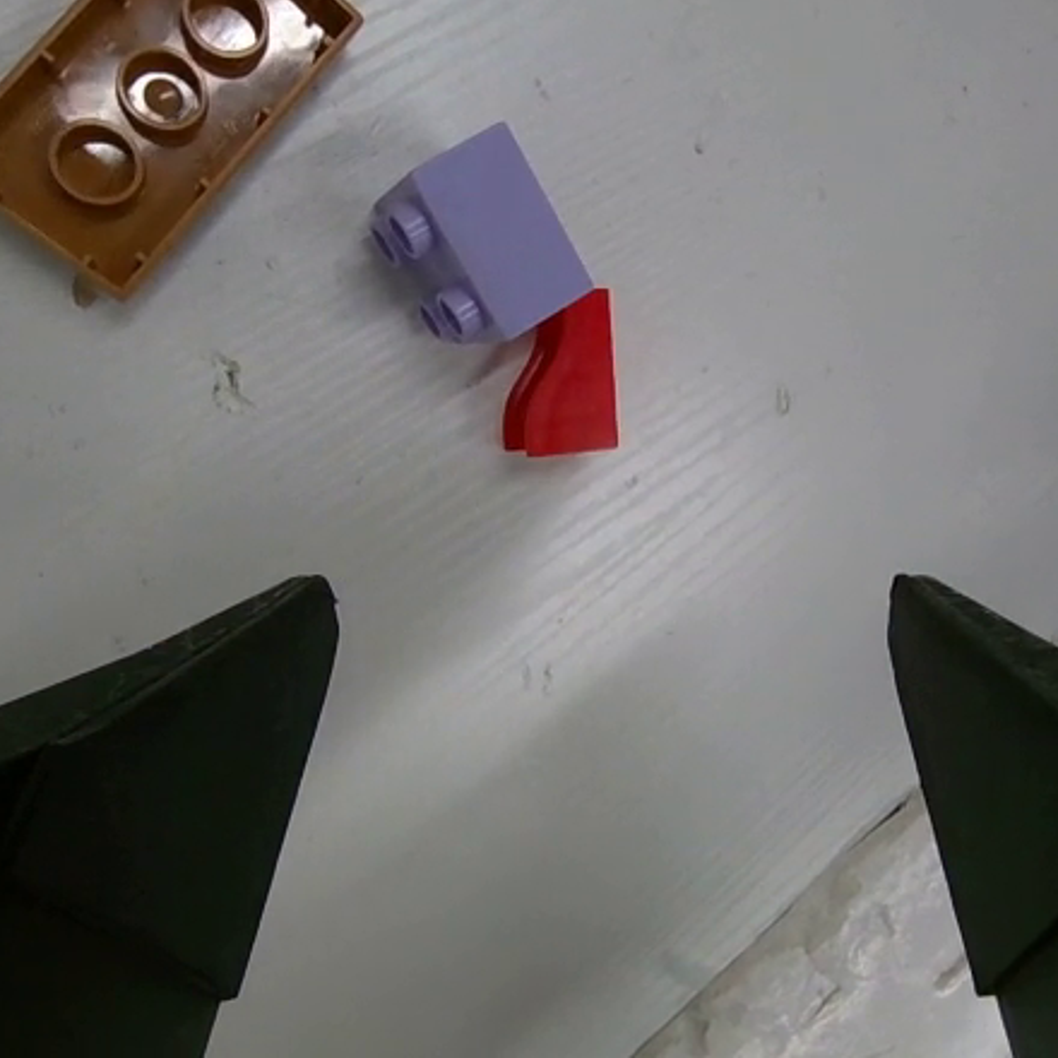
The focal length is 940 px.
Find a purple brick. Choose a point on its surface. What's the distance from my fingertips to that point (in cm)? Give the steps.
Where the fingertips would meet: pixel (604, 597), depth ≈ 14.9 cm
Purple brick: pixel (472, 227), depth ≈ 15.5 cm
Ahead = object depth - fingertip depth = 15.5 - 14.9 = 0.6 cm
Right of the fingertips ≈ -2.2 cm
Down from the fingertips ≈ -6.0 cm
Total distance = √(ahead² + right² + down²) = √(0.6² + (-2.2)² + (-6.0)²) = 6.4 cm
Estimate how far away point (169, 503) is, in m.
0.168
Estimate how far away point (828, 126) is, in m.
0.219
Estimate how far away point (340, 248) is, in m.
0.176
